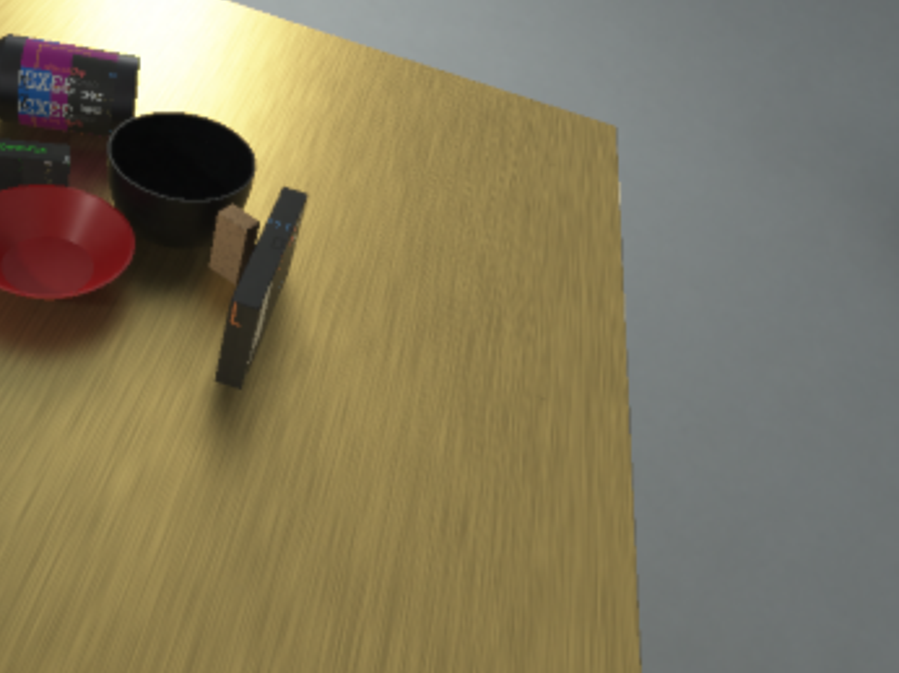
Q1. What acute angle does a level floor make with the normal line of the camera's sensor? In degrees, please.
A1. 43

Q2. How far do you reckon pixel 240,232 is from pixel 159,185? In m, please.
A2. 0.117

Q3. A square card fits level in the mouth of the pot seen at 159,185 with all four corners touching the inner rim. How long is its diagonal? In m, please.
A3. 0.099

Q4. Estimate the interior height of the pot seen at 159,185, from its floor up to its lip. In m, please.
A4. 0.049

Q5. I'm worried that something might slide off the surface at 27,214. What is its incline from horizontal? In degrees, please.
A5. 47

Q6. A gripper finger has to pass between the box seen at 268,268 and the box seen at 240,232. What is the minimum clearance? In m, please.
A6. 0.007

